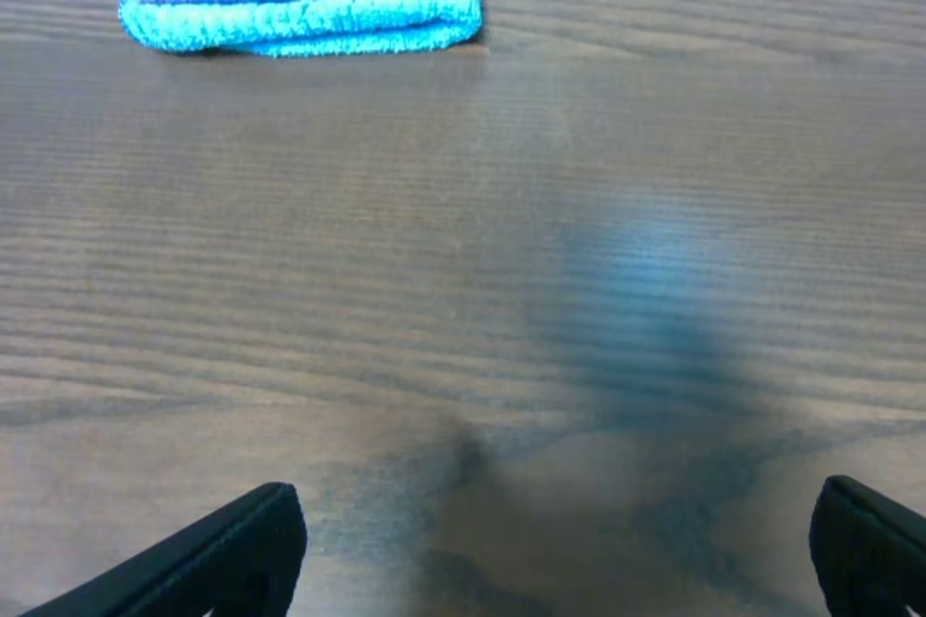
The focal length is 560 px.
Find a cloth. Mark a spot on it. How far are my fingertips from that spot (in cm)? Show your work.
Where the fingertips would meet: pixel (542, 506), depth: about 9.5 cm
Cloth: pixel (184, 26), depth: about 24.8 cm
Ahead = object depth - fingertip depth = 24.8 - 9.5 = 15.3 cm
Right of the fingertips: about -16.3 cm
Down from the fingertips: about -16.1 cm
Straight-line distance = sqrt(ahead^2 + right^2 + down^2) = sqrt(15.3^2 + (-16.3)^2 + (-16.1)^2) = 27.5 cm
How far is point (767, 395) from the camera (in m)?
0.187
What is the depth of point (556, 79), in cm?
26.1
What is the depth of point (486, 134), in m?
0.244
